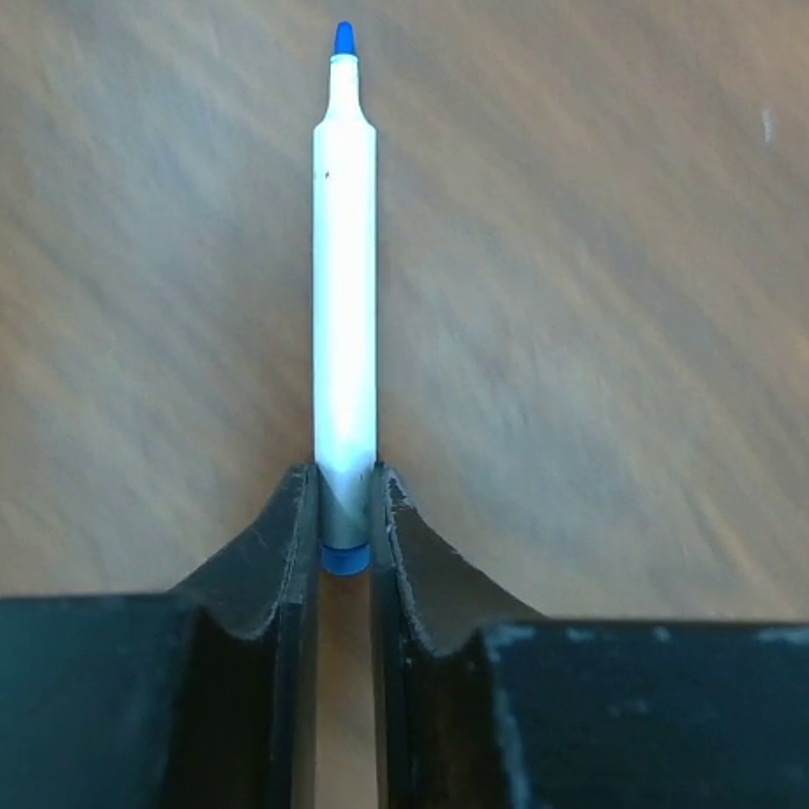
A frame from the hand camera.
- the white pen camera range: 0.139 m
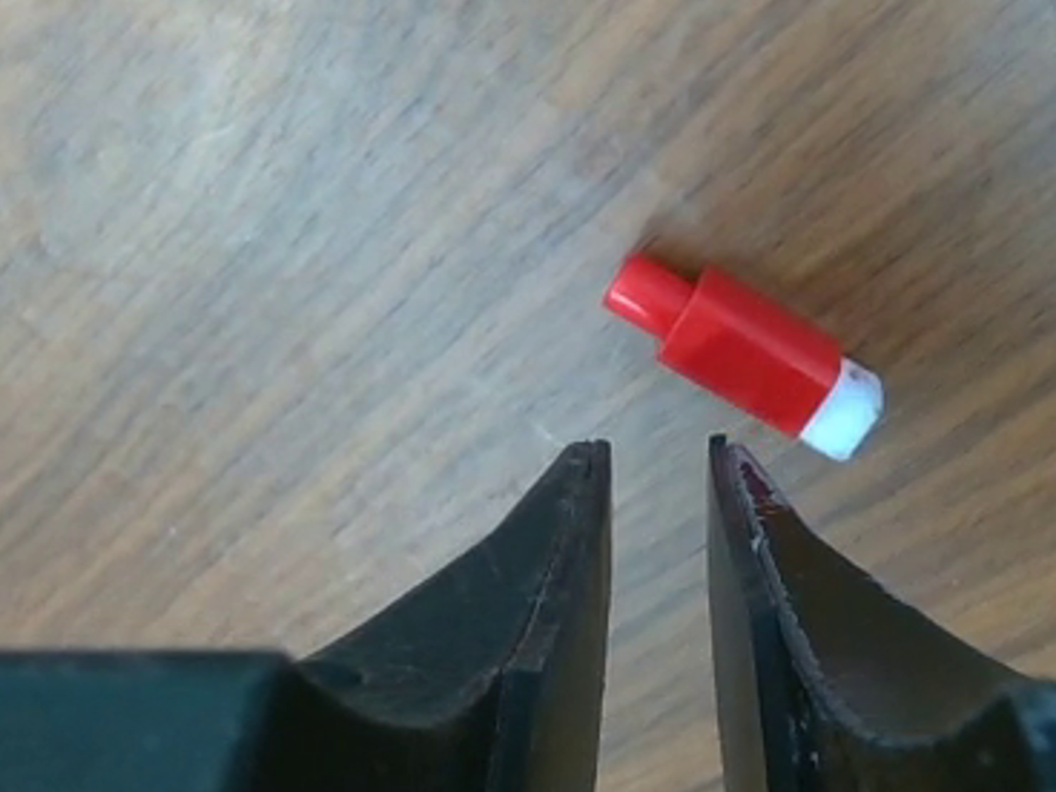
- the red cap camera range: 0.159 m
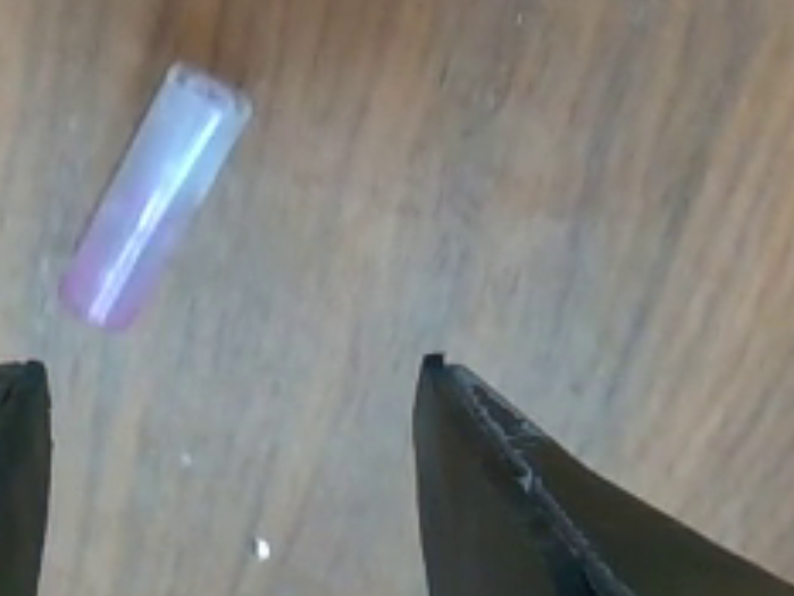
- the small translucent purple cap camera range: 0.190 m
